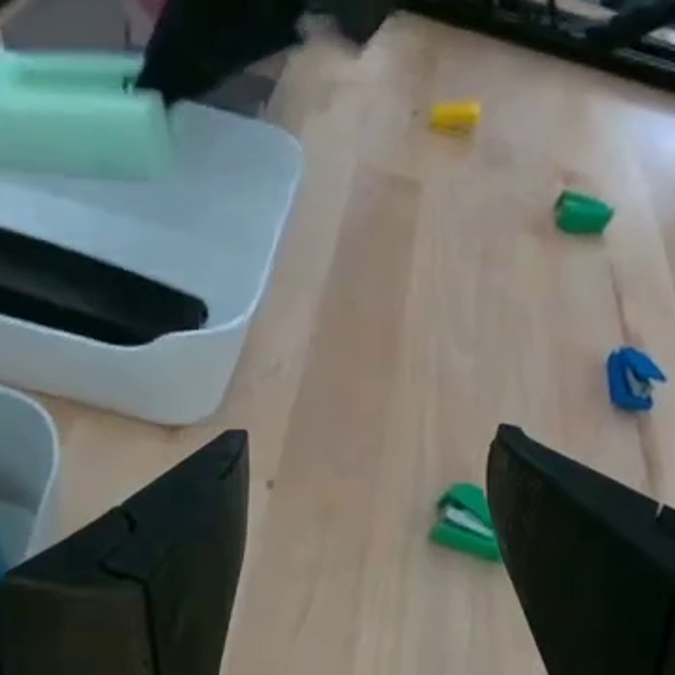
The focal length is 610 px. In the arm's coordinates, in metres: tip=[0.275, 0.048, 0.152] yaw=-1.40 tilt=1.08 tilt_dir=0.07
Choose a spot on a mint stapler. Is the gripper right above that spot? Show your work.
Mint stapler: pixel (8, 113)
Where the gripper would land: (256, 667)
Offset right in the picture ≈ -0.121 m
Offset up in the picture ≈ 0.163 m
Picture right, in the arm's axes = (cos(yaw), sin(yaw)) = (cos(-1.40), sin(-1.40)) = (0.170, -0.985)
Picture up, in the arm's axes = (-sin(yaw), cos(yaw)) = (0.985, 0.170)
Move = offset right * picture right + offset up * picture up = -0.121 * (0.170, -0.985) + 0.163 * (0.985, 0.170) = (0.140, 0.147) m
Target = tip + move = (0.275, 0.048) + (0.140, 0.147) = (0.415, 0.195) m
Distance to move = sqrt(0.140^2 + 0.147^2) = 0.203 m
Lined up (within 0.02 m)? 0.203 >= 0.02, so no
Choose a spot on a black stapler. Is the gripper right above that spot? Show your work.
Black stapler: pixel (4, 276)
Where the gripper would land: (256, 667)
Offset right in the picture ≈ -0.116 m
Offset up in the picture ≈ 0.121 m
Picture right, in the arm's axes = (cos(yaw), sin(yaw)) = (cos(-1.40), sin(-1.40)) = (0.170, -0.985)
Picture up, in the arm's axes = (-sin(yaw), cos(yaw)) = (0.985, 0.170)
Move = offset right * picture right + offset up * picture up = -0.116 * (0.170, -0.985) + 0.121 * (0.985, 0.170) = (0.099, 0.135) m
Target = tip + move = (0.275, 0.048) + (0.099, 0.135) = (0.374, 0.183) m
Distance to move = sqrt(0.099^2 + 0.135^2) = 0.167 m
Lined up (within 0.02 m)? 0.167 >= 0.02, so no
